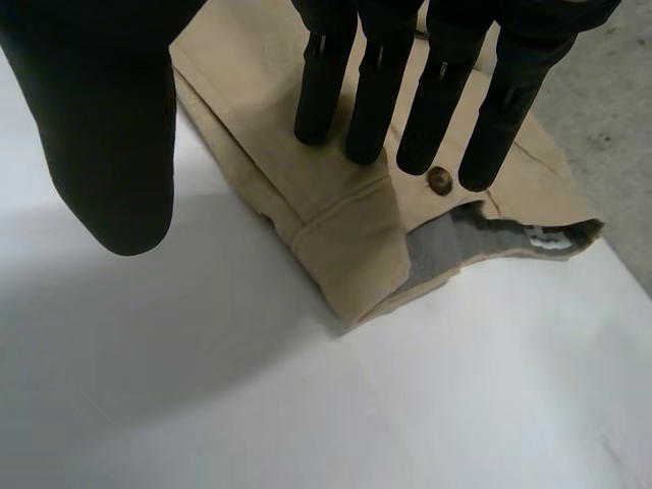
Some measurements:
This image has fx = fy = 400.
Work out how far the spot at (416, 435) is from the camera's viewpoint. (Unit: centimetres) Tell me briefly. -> The distance between the lens and the spot at (416, 435) is 16.3 cm.
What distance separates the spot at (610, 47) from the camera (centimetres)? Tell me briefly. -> Looking through the camera, the spot at (610, 47) is about 51.8 cm away.
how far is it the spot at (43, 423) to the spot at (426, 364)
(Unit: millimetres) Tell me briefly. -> distance from the spot at (43, 423) to the spot at (426, 364) is roughly 150 mm
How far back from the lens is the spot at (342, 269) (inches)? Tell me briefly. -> Along the camera's viewing axis, the spot at (342, 269) is 6.6 in out.
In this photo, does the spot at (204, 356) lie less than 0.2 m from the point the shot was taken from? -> yes
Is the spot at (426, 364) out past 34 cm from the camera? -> no
